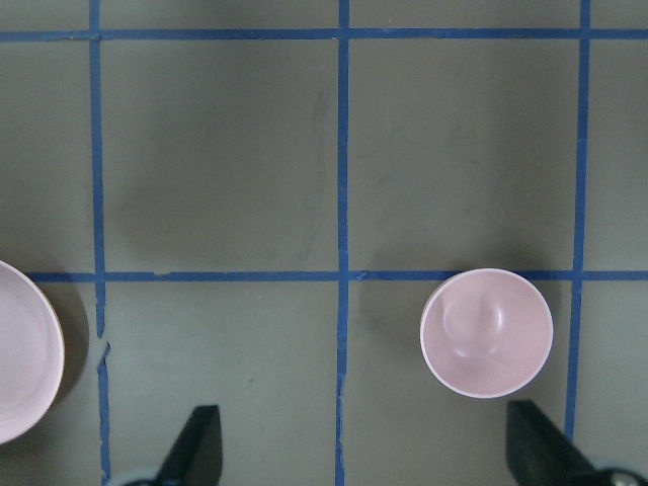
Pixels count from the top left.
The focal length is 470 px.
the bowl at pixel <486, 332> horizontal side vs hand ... Right.
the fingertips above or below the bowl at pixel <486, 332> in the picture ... Below.
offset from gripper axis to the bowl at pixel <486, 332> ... 15 centimeters right, 6 centimeters down.
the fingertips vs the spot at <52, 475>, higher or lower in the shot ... Higher.
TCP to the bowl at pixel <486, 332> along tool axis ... 31 centimeters.
